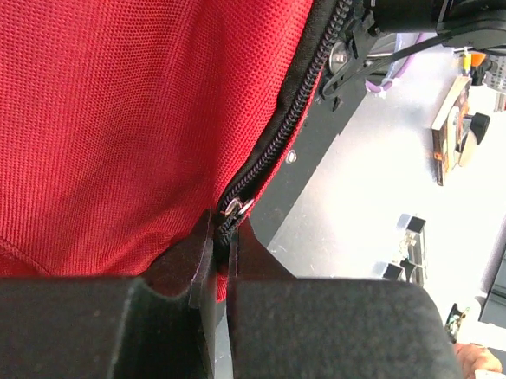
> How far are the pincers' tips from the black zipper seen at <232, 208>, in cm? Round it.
Roughly 3 cm.
